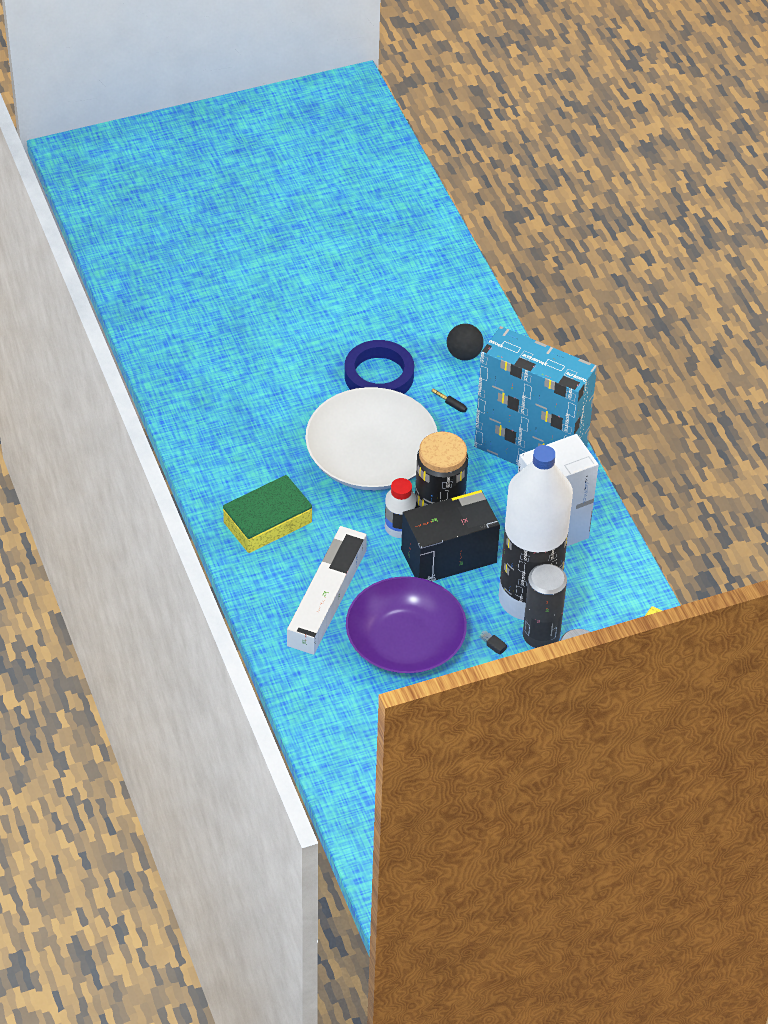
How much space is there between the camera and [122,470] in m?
3.549

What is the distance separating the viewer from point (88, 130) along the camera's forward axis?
4320 mm

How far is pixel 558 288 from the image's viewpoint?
5.207m

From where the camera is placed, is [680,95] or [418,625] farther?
[680,95]

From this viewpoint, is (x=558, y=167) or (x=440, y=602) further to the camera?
(x=558, y=167)

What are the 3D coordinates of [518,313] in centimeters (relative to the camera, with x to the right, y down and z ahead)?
(26.7, -39.4, 516.0)

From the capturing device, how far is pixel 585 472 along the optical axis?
3.657 m

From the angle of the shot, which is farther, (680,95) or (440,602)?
(680,95)

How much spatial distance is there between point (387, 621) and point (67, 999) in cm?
94.4

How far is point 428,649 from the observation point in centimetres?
364.5

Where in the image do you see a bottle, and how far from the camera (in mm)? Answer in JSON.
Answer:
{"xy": [533, 526], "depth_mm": 3525}

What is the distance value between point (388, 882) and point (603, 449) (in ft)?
6.299

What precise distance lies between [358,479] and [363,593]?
0.775 ft

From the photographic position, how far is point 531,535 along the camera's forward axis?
3.541 m

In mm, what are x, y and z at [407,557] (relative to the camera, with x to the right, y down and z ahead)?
(34, 65, 3739)

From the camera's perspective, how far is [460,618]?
3650 millimetres

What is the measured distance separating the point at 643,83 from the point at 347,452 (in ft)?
6.629

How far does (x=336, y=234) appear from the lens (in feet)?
13.700
